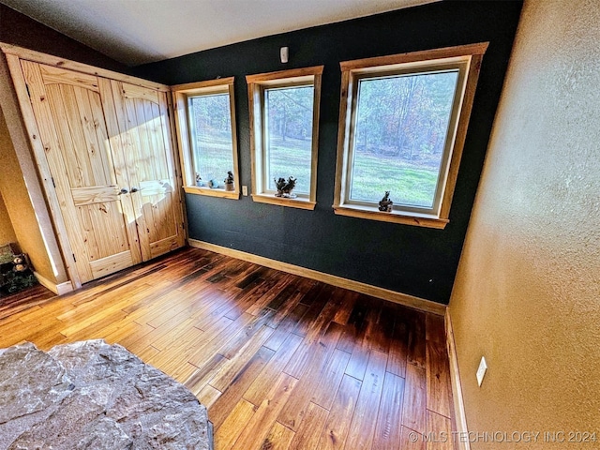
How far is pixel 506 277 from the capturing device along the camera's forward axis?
1062mm

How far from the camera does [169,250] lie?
334cm

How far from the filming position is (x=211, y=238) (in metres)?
3.42

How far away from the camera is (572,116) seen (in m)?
0.81

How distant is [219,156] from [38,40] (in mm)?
2034

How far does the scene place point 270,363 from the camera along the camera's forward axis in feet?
5.46

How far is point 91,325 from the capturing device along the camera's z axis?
1959 mm

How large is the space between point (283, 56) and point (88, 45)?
2443 millimetres

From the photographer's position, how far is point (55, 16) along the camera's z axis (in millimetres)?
2281

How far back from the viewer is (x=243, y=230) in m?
3.11

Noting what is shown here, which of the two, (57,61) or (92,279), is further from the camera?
(92,279)

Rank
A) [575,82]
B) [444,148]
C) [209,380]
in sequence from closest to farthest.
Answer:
[575,82] → [209,380] → [444,148]

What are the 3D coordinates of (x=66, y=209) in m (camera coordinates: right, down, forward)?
(-2.27, -0.15, 2.29)

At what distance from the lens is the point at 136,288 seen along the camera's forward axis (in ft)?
8.23

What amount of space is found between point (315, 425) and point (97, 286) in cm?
260

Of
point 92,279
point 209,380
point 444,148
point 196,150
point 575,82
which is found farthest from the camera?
point 196,150

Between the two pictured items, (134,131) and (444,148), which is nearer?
(444,148)

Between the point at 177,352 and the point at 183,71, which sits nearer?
the point at 177,352

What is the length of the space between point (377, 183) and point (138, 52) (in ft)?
10.7

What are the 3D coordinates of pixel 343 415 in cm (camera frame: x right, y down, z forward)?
(25, 108, 134)

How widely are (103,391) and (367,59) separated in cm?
287

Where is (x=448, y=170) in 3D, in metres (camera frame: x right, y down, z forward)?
(1.22, -0.45, 1.94)

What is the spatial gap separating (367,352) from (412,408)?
430mm
